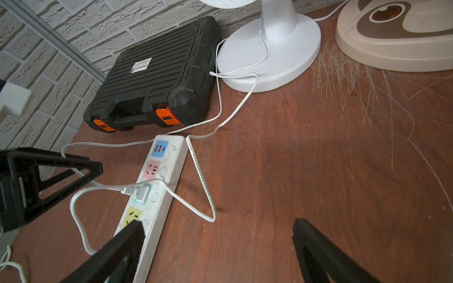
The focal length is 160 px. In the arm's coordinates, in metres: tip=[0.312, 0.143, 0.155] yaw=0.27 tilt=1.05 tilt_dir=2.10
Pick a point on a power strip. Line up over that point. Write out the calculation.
Power strip: pixel (147, 208)
Spot straight below the gripper: (265, 236)
Error right in the image ~ -0.182 m
Error up in the image ~ 0.037 m
Image right, in the arm's axes = (cos(yaw), sin(yaw)) = (cos(0.27), sin(0.27)) = (0.964, 0.267)
Image up, in the arm's axes = (-sin(yaw), cos(yaw)) = (-0.267, 0.964)
Move = error right * image right + error up * image up = -0.182 * (0.964, 0.267) + 0.037 * (-0.267, 0.964) = (-0.185, -0.013) m
New position = tip + move = (0.312, 0.143) + (-0.185, -0.013) = (0.127, 0.130) m
Length of the move = sqrt((-0.185)**2 + (-0.013)**2) = 0.185 m
Lined up before moving (within 0.02 m)? 0.185 >= 0.02, so no
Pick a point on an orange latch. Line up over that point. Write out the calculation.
Orange latch: pixel (165, 115)
Spot straight below the gripper: (265, 236)
Error right in the image ~ -0.166 m
Error up in the image ~ 0.200 m
Image right, in the arm's axes = (cos(yaw), sin(yaw)) = (cos(0.27), sin(0.27)) = (0.964, 0.267)
Image up, in the arm's axes = (-sin(yaw), cos(yaw)) = (-0.267, 0.964)
Move = error right * image right + error up * image up = -0.166 * (0.964, 0.267) + 0.200 * (-0.267, 0.964) = (-0.213, 0.148) m
New position = tip + move = (0.312, 0.143) + (-0.213, 0.148) = (0.099, 0.291) m
Length of the move = sqrt((-0.213)**2 + 0.148**2) = 0.259 m
Lined up before moving (within 0.02 m)? 0.259 >= 0.02, so no
